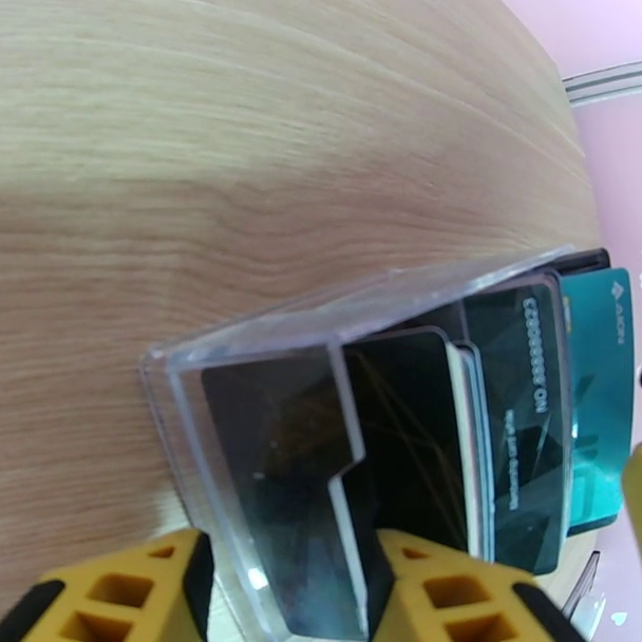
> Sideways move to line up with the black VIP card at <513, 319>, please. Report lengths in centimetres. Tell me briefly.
Approximately 5.0cm right.
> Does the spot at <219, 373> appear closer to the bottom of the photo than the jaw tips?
No.
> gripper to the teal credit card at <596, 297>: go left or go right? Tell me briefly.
Right!
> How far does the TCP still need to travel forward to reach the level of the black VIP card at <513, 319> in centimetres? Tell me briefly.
2.3cm or so.
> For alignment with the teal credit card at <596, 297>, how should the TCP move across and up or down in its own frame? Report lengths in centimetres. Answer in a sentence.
Shift 8.8cm right and 4.5cm up.
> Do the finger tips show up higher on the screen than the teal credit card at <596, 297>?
No.
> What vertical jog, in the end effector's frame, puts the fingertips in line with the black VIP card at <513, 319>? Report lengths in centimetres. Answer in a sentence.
Move the gripper 4.5cm up.
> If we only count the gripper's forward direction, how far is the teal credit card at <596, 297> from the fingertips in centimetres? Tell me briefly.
3.7cm.
